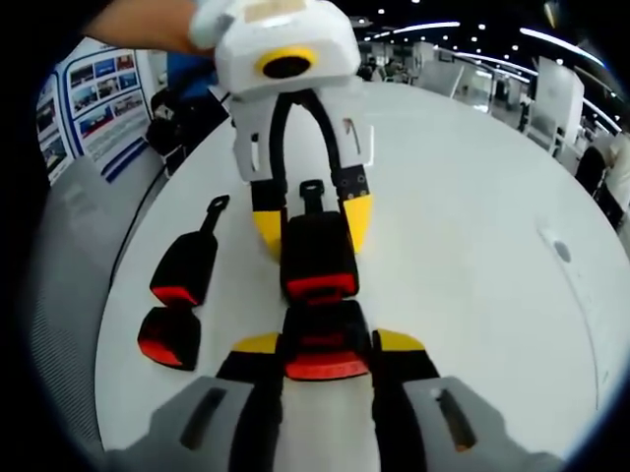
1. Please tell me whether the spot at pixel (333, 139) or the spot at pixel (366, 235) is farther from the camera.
The spot at pixel (366, 235) sits farther back.
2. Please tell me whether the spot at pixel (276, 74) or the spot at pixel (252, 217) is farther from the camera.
The spot at pixel (252, 217) sits farther back.
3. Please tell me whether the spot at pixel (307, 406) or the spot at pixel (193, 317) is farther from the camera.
The spot at pixel (193, 317) sits farther back.
